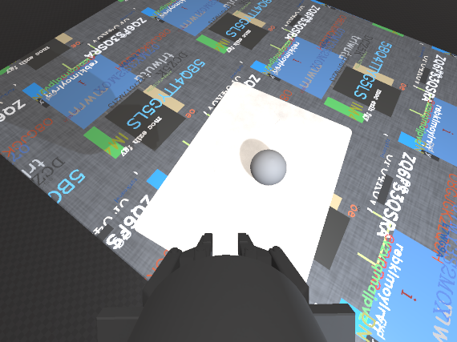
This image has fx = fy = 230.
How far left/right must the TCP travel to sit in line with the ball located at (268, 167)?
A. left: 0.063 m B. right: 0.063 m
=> B
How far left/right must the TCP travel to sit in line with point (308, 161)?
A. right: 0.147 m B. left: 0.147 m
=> A
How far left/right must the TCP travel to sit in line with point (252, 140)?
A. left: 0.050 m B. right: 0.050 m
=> B
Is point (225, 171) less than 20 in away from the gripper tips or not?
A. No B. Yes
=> B
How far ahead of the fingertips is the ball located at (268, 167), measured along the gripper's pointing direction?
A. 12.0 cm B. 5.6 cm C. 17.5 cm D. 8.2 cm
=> C
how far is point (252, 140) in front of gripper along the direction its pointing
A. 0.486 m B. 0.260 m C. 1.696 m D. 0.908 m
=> B
